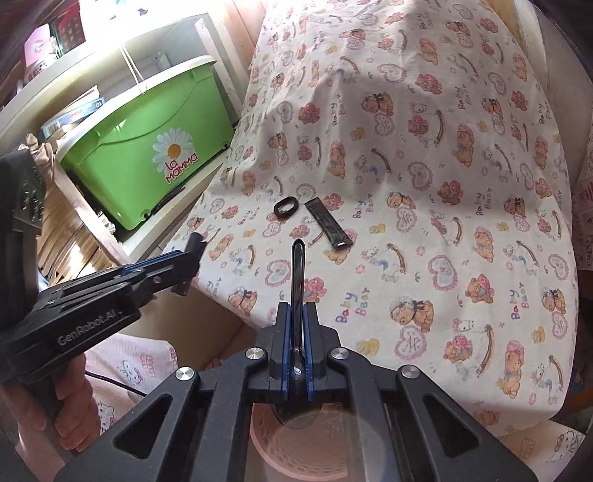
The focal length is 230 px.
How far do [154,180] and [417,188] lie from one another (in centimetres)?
49.9

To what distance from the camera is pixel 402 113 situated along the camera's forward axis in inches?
7.88

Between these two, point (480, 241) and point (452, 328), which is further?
point (480, 241)

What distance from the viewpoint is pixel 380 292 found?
0.622 ft

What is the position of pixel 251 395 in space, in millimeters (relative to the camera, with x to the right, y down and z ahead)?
(-15, 49, 64)

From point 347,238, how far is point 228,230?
17.8 centimetres

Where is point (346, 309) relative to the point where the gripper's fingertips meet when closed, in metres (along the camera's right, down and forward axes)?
(0.043, 0.015, 0.060)

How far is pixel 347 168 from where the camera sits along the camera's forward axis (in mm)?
264

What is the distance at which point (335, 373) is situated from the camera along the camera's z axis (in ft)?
0.235

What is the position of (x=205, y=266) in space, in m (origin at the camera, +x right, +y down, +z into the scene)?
(-0.121, 0.023, 0.288)

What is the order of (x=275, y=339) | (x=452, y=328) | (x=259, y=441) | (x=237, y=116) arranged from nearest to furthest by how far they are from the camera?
(x=275, y=339) < (x=452, y=328) < (x=259, y=441) < (x=237, y=116)

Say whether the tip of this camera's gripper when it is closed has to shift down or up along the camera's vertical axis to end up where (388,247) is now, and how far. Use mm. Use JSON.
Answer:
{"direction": "up", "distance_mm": 39}

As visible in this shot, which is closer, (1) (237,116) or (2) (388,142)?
(2) (388,142)

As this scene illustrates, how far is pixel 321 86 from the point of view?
23.4 cm

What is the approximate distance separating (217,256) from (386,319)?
0.739 ft

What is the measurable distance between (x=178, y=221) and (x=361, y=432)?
50.6 cm

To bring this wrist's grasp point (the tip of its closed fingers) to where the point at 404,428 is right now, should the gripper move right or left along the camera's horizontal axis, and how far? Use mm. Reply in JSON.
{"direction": "right", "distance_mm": 31}

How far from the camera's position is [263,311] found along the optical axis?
0.214 metres

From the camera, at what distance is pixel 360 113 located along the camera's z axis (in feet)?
0.738

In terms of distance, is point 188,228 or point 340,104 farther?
point 188,228

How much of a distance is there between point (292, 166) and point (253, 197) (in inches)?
3.26

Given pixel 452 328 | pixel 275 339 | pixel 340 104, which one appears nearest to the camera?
pixel 275 339

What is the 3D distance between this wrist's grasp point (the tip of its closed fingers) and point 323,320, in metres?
0.069

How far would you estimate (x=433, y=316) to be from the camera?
0.155 metres

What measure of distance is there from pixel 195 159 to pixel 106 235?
0.919 feet

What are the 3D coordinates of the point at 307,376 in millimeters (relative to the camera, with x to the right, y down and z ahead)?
(4, 44, 70)

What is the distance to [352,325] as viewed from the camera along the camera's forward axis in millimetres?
177
